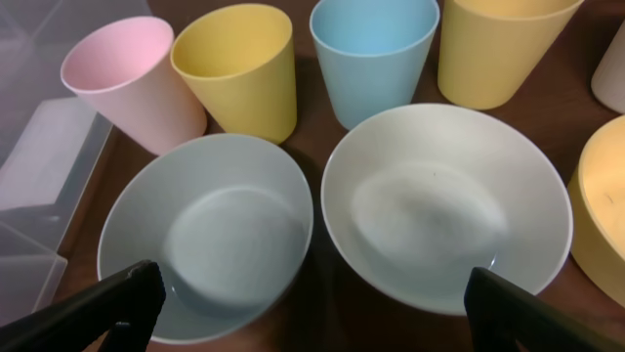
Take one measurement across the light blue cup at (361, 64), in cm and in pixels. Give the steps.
Physical size ≈ 6.3 cm
Edge pixels: (320, 64), (423, 64)
Apparent size = 423 - 320 = 103 px
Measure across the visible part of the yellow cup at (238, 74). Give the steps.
Physical size ≈ 7.0 cm
Edge pixels: (182, 77), (294, 72)
Apparent size = √((294 - 182)² + (77 - 72)²) = 112 px
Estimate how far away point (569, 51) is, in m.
0.263
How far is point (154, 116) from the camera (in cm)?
21.9
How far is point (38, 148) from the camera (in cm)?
25.2
